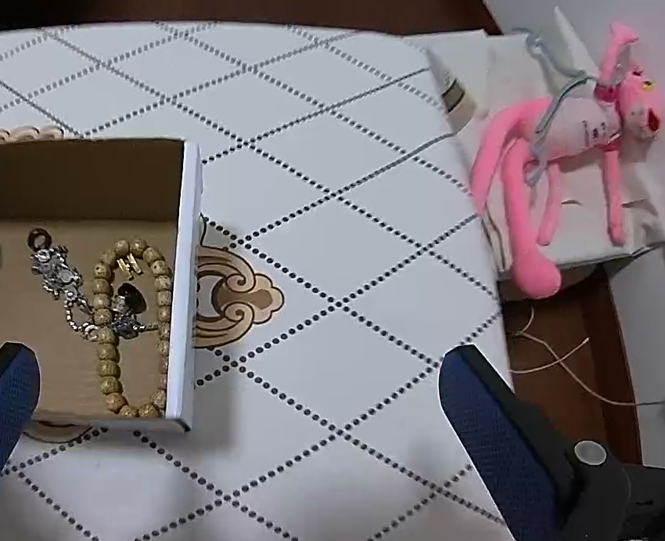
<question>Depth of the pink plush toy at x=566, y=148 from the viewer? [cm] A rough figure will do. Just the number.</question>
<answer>65</answer>
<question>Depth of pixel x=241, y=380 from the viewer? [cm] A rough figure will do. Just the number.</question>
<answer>23</answer>
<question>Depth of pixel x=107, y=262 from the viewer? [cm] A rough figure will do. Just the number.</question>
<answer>23</answer>
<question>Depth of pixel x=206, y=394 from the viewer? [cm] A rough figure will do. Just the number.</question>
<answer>23</answer>
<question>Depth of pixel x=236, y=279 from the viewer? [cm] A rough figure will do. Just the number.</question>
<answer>25</answer>
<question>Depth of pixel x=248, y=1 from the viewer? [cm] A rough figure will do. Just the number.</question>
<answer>100</answer>
